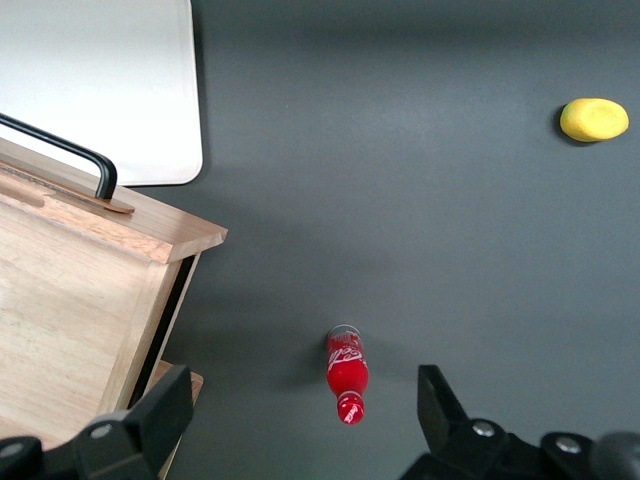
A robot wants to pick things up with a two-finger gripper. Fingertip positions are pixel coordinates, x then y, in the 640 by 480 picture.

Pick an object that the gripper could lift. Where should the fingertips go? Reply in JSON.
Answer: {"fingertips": [[326, 396], [370, 390]]}

